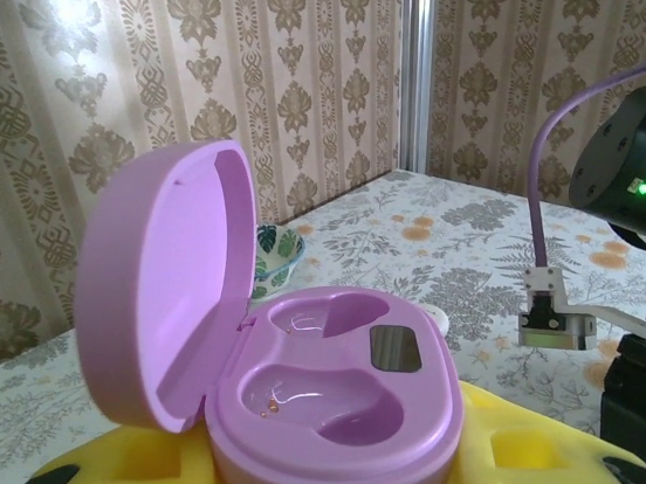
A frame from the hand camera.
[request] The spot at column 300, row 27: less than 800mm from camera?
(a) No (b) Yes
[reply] b
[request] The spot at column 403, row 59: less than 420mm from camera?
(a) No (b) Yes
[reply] a
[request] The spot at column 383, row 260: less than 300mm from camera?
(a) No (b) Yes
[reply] a
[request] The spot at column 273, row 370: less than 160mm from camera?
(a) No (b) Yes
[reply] b
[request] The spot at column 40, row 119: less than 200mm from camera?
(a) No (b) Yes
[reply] a
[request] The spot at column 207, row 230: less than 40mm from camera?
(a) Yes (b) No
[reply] b
